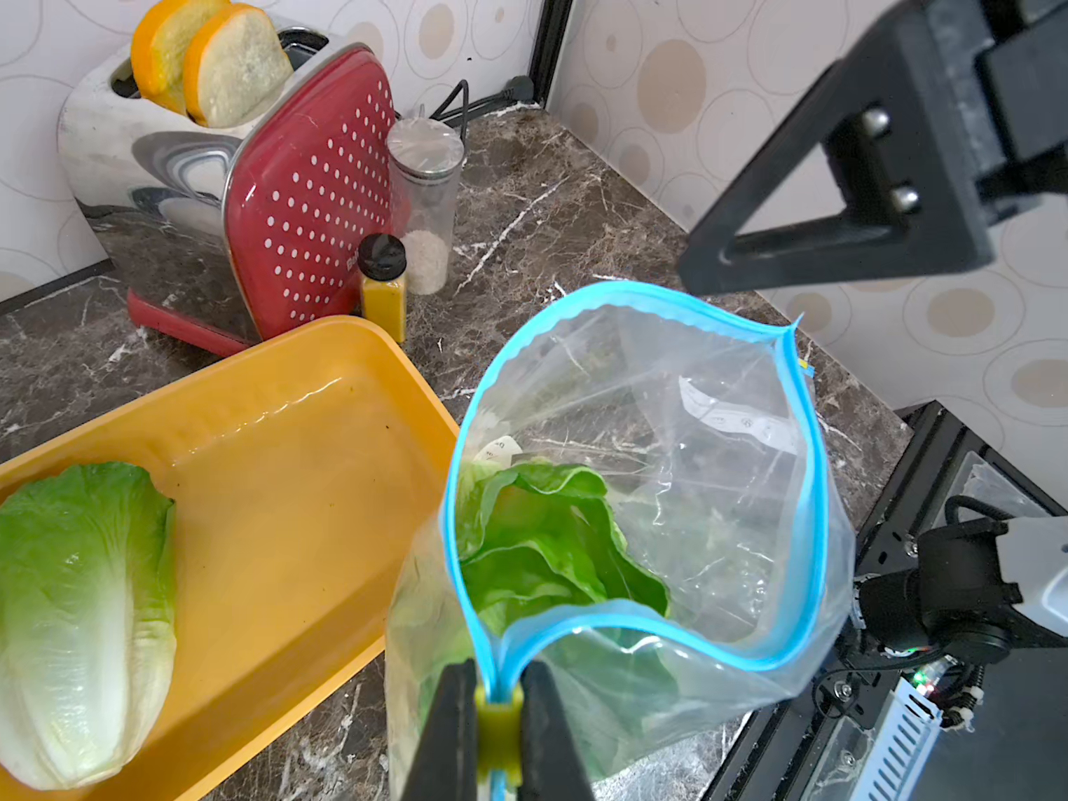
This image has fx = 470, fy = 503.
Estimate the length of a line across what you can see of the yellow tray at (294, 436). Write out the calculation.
Physical size ~ 25.0 cm
Edge pixels: (103, 415), (262, 750)
Size in the image = sqrt((262 - 103)**2 + (750 - 415)**2) = 371 px
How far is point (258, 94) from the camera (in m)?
0.36
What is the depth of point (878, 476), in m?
0.54
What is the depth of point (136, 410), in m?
0.36
